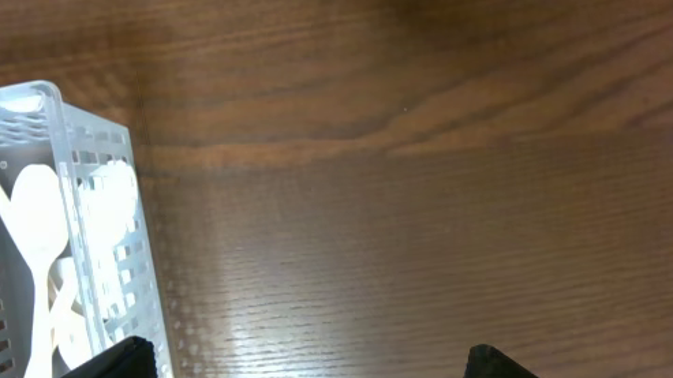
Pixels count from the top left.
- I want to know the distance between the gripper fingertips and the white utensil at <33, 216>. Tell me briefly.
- Distance from the claw tips to the white utensil at <33, 216> is estimated at 251 mm.
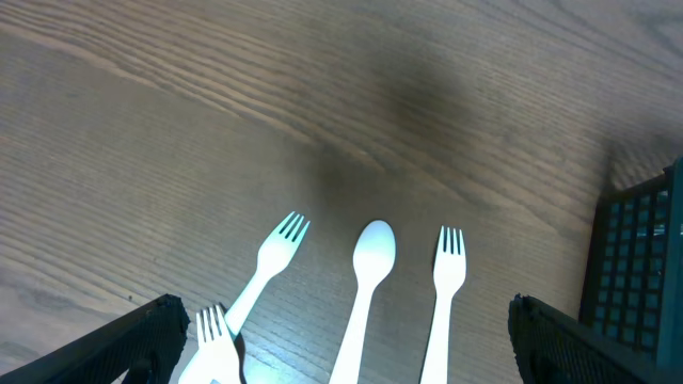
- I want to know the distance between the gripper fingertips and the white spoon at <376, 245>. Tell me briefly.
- Distance from the claw tips to the white spoon at <376, 245> is estimated at 190 mm.
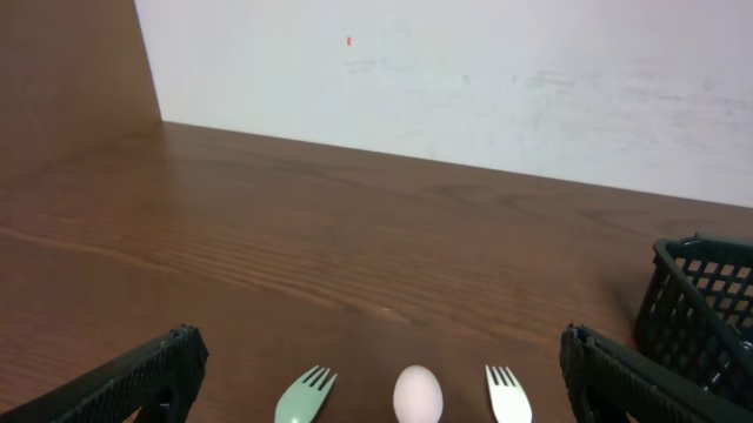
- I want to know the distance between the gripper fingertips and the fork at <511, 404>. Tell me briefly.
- Distance from the claw tips to the fork at <511, 404> is estimated at 207 mm.
